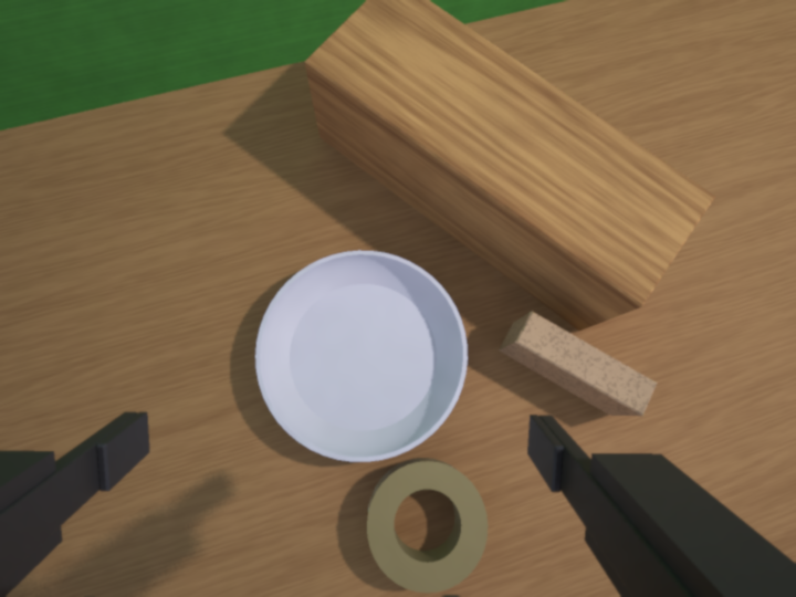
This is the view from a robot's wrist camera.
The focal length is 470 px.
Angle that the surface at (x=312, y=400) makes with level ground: 1°
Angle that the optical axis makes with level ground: 76°
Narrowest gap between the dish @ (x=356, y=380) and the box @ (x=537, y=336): 2.1 centimeters
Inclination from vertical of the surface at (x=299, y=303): 45°
